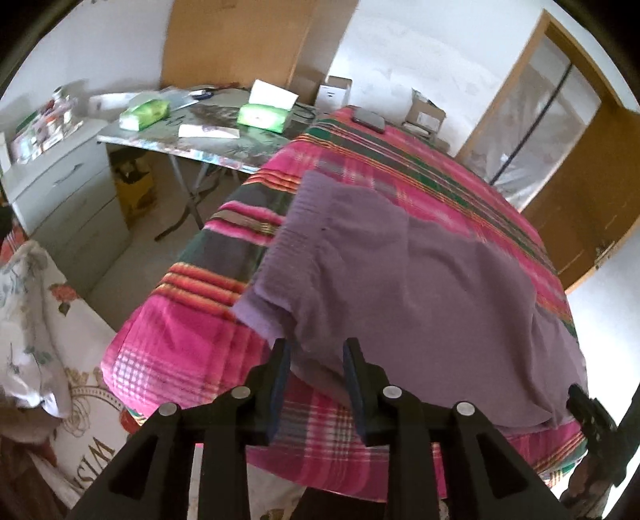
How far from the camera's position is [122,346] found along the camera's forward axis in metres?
0.11

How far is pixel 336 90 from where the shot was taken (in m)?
1.09

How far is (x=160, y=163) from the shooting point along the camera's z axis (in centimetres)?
114.7

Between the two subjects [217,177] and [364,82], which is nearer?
[217,177]

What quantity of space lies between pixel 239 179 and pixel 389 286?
103.1 cm

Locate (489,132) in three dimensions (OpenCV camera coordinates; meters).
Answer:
(1.250, -1.072, 1.198)

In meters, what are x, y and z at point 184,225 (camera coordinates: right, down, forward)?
(-0.608, -0.252, 0.982)

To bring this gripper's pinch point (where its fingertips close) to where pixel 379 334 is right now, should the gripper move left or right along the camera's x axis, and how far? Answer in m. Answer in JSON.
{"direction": "right", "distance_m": 0.040}

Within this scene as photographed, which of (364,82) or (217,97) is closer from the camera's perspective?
(217,97)

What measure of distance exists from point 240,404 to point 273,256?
95mm

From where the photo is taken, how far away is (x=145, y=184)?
82.5 centimetres

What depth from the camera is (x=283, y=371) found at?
94 millimetres

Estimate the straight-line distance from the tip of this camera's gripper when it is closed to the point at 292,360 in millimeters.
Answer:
19

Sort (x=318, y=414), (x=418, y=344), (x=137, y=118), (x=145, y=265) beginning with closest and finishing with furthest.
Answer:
(x=318, y=414) < (x=418, y=344) < (x=137, y=118) < (x=145, y=265)

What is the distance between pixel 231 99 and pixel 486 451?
98.8 cm

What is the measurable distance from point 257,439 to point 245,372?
73mm

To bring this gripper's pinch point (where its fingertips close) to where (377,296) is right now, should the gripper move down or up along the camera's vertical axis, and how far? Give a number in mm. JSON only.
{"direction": "up", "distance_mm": 24}

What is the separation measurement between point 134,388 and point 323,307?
12.7cm

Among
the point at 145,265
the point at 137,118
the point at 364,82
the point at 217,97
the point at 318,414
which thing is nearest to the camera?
the point at 318,414

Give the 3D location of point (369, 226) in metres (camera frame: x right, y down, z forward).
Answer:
(0.041, -0.043, 0.187)

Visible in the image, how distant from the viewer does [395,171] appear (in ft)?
1.12

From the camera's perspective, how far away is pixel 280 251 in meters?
0.15

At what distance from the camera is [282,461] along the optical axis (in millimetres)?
110

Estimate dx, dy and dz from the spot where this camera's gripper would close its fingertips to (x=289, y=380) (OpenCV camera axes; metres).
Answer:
(-0.016, 0.025, 0.007)

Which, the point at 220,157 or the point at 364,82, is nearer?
the point at 220,157

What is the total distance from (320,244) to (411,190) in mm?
233

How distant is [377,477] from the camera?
0.375ft
